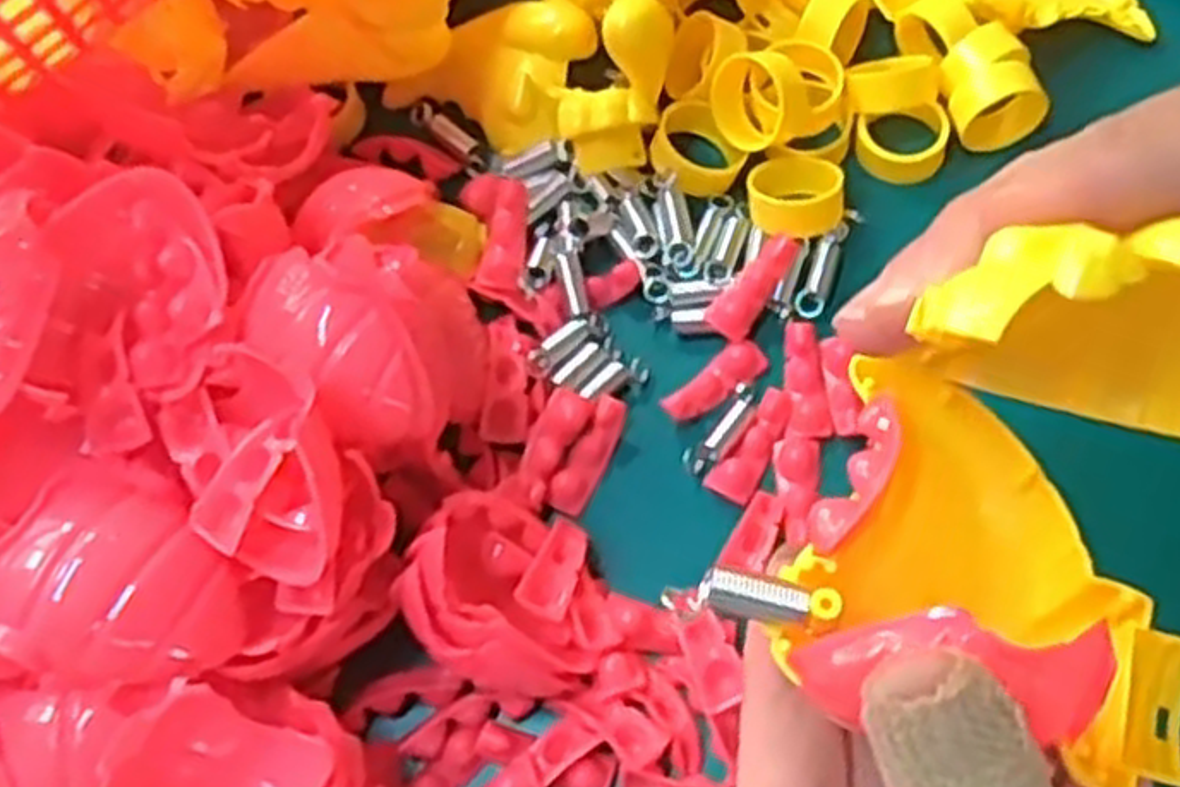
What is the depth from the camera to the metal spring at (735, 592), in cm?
18.2
